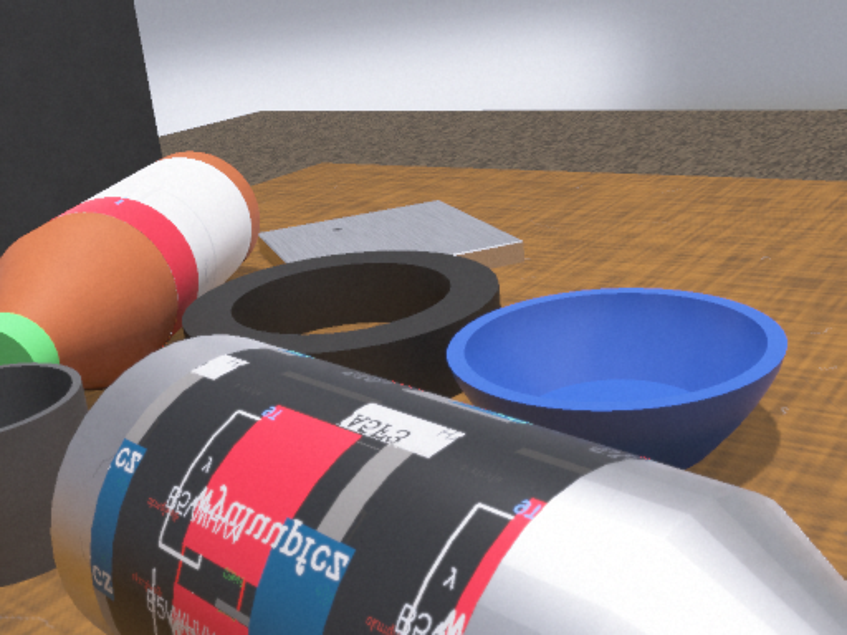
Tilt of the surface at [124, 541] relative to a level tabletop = 66 degrees
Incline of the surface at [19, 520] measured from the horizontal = 89 degrees
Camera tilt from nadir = 71 degrees
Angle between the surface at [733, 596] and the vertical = 58 degrees
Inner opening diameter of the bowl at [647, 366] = 8 cm
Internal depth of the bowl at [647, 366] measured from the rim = 2 cm
